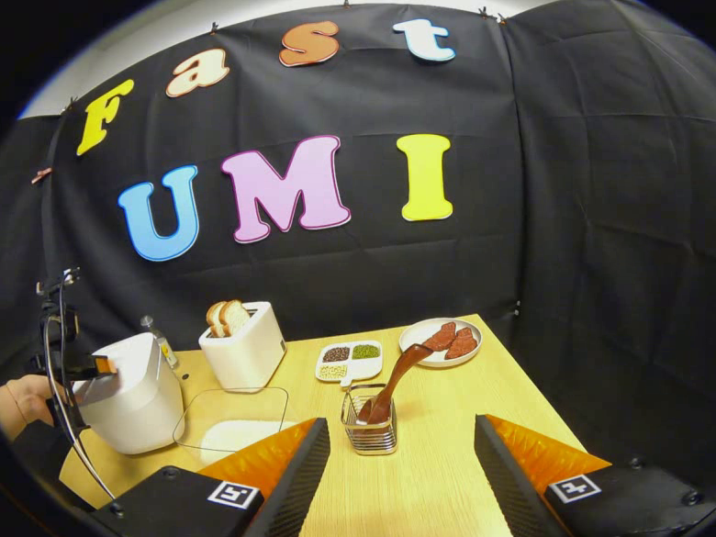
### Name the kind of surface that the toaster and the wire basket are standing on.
A light wooden table

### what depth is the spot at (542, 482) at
around 5.8cm

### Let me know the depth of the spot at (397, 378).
around 39.0cm

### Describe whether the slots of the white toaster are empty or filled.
The toaster is filled with slices of bread sticking out of the top.

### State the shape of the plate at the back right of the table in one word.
Round

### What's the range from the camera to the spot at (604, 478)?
around 4.1cm

